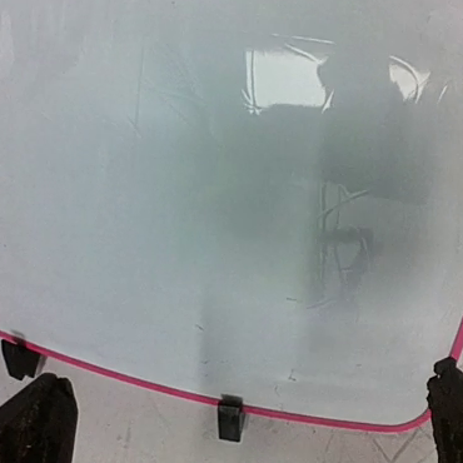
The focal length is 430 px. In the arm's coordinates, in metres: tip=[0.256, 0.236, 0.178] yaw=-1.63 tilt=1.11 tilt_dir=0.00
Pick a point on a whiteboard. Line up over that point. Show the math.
Whiteboard: pixel (215, 114)
Spot straight below the gripper: (287, 438)
Offset right in the picture ≈ -0.017 m
Offset up in the picture ≈ 0.114 m
Picture right, in the arm's axes = (cos(yaw), sin(yaw)) = (cos(-1.63), sin(-1.63)) = (-0.059, -0.998)
Picture up, in the arm's axes = (-sin(yaw), cos(yaw)) = (0.998, -0.059)
Move = offset right × picture right + offset up × picture up = -0.017 × (-0.059, -0.998) + 0.114 × (0.998, -0.059) = (0.115, 0.010) m
Target = tip + move = (0.256, 0.236) + (0.115, 0.010) = (0.371, 0.246) m
Distance to move = √(0.115² + 0.010²) = 0.115 m
Already lined up (within 0.02 m)? 0.115 ≥ 0.02, so no
